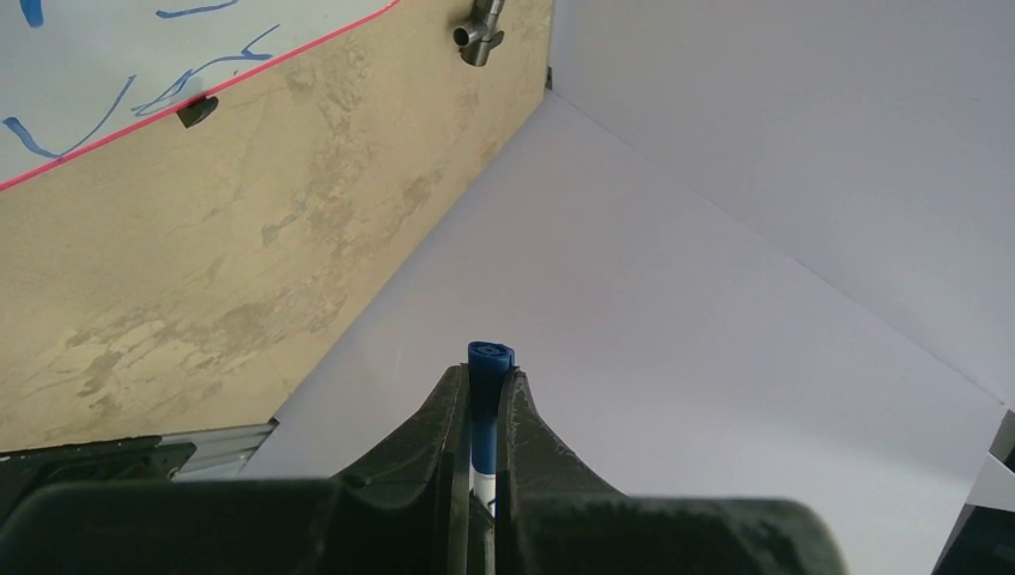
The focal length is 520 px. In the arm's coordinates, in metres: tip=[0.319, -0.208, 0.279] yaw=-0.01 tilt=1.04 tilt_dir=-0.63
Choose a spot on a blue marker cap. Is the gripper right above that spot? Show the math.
Blue marker cap: at (491, 356)
Going straight down, the gripper lands at: (62, 59)
Error right in the image ≈ 0.004 m
Error up in the image ≈ 0.019 m, after correcting for the viewing angle (in raw pixels, the point is below the landing spot)
Image right, in the arm's axes = (cos(yaw), sin(yaw)) = (cos(-0.01), sin(-0.01)) = (1.000, -0.010)
Image up, in the arm's axes = (-sin(yaw), cos(yaw)) = (0.010, 1.000)
Move = error right × image right + error up × image up = 0.004 × (1.000, -0.010) + 0.019 × (0.010, 1.000) = (0.004, 0.019) m
Goal = tip + move = (0.319, -0.208) + (0.004, 0.019) = (0.323, -0.189) m
Length of the move = √(0.004² + 0.019²) = 0.019 m
Lined up (within 0.02 m)? 0.019 < 0.02, so yes
